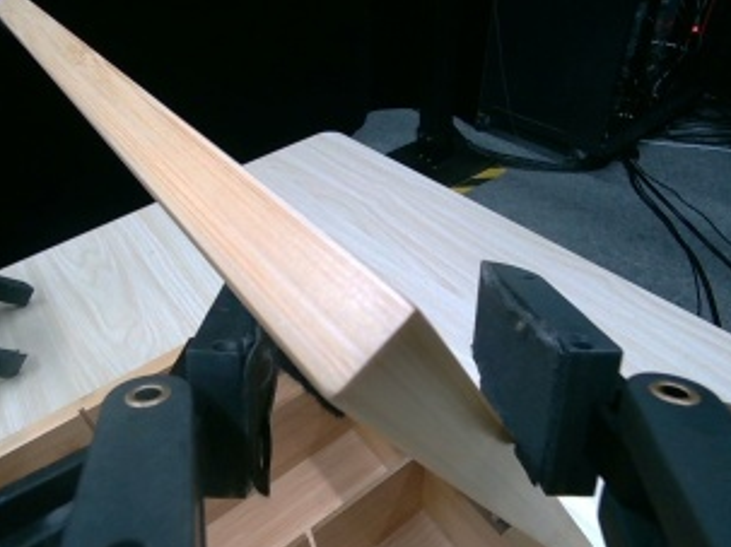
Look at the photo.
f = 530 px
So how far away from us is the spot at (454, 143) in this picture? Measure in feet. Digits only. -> 5.7
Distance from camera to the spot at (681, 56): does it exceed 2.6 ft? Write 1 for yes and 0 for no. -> 1
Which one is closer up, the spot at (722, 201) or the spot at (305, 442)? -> spot at (305, 442)
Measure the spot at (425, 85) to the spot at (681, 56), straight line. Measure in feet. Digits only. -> 2.9
